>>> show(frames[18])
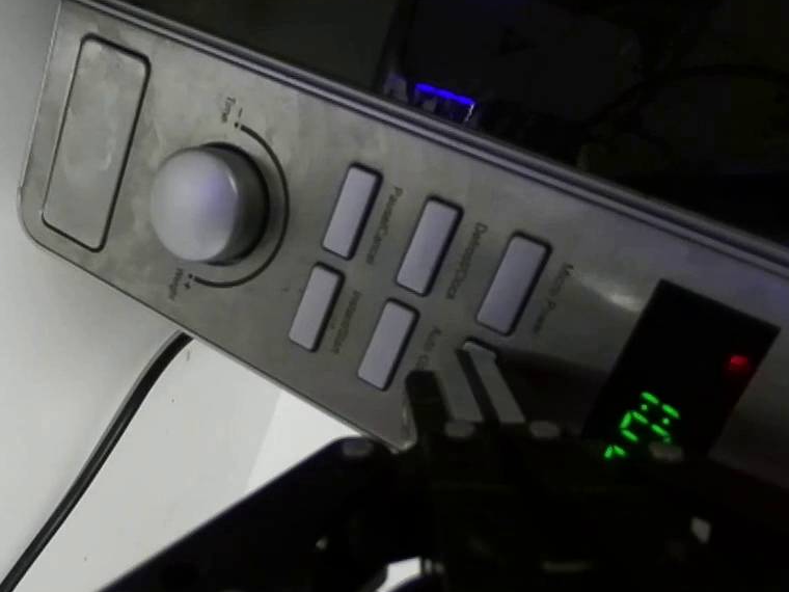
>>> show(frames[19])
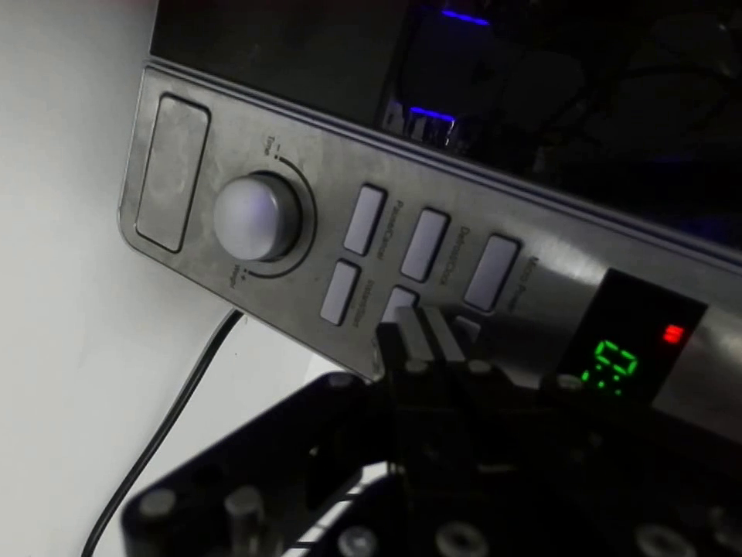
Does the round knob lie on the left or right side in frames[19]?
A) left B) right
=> A)
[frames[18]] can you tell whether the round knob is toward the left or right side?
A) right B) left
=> B)
